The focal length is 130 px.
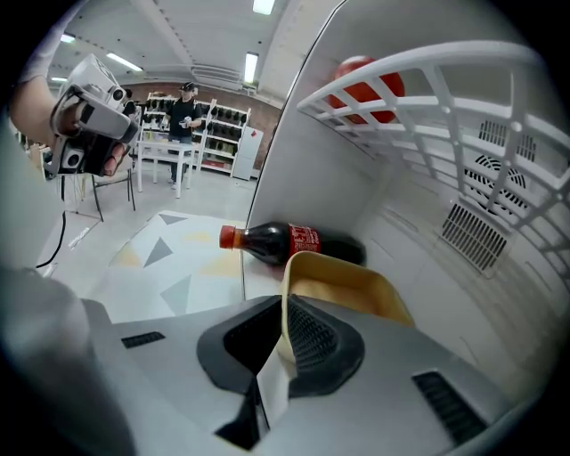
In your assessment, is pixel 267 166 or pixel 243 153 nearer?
pixel 267 166

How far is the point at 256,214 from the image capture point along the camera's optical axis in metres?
0.19

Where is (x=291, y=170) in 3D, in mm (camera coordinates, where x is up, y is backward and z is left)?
(73, -165, -8)

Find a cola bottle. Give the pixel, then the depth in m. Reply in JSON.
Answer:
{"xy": [286, 242], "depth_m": 0.167}

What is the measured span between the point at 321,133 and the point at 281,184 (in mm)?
84

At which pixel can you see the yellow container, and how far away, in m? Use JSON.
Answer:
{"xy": [348, 288], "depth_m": 0.158}

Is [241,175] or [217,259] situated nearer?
[217,259]

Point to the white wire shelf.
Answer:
(445, 97)

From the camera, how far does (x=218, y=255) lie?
242mm

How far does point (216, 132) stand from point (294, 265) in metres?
4.32

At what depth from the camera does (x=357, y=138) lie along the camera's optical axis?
0.479 ft

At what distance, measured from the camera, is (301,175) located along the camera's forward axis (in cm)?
17.0

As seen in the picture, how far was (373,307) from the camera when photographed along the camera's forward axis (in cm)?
14.7

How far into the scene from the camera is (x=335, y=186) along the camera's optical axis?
188 mm

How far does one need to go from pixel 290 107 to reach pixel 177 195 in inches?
92.92

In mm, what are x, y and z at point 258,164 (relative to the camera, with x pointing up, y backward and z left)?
(2032, -4035, 858)

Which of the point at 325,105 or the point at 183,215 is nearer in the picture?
the point at 325,105

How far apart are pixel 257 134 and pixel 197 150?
1736 millimetres

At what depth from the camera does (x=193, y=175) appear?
2.85 metres

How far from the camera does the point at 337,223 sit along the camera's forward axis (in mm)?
225
